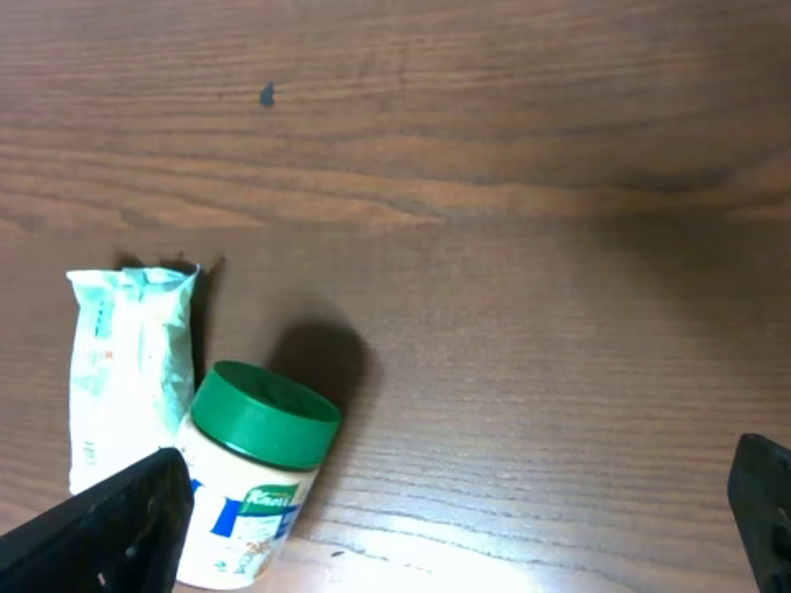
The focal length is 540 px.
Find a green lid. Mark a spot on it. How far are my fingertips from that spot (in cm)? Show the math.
Where the fingertips would meet: pixel (448, 490), depth ≈ 9.5 cm
Green lid: pixel (259, 410), depth ≈ 22.5 cm
Forward = object depth - fingertip depth = 22.5 - 9.5 = 13.0 cm
Right of the fingertips ≈ -8.0 cm
Down from the fingertips ≈ 1.5 cm
Total distance = √(forward² + right² + down²) = √(13.0² + (-8.0)² + 1.5²) = 15.3 cm
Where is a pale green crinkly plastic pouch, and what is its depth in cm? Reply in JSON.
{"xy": [131, 359], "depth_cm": 28.4}
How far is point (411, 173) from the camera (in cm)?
29.8
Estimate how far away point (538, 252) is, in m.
0.276
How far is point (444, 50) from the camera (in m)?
0.306
